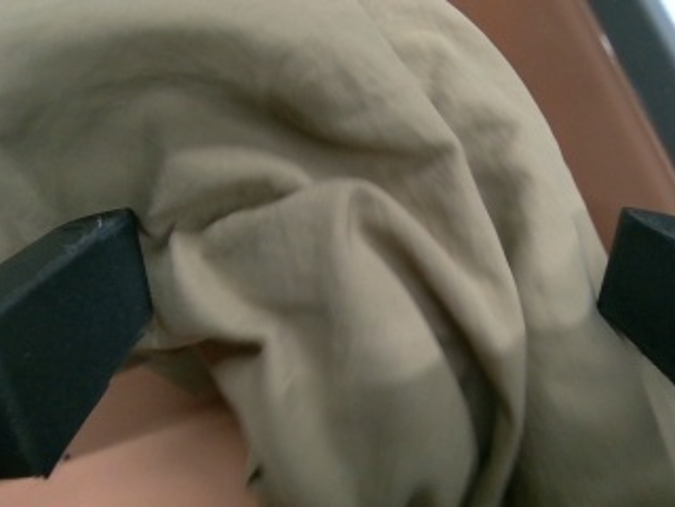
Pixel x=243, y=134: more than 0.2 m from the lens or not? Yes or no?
no

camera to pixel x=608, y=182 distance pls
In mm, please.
98 mm

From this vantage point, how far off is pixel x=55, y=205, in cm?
8.3 cm

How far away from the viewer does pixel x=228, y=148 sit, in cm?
7.5 cm

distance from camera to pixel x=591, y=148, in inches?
4.3 in

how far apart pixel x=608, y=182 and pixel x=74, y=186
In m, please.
0.107 m

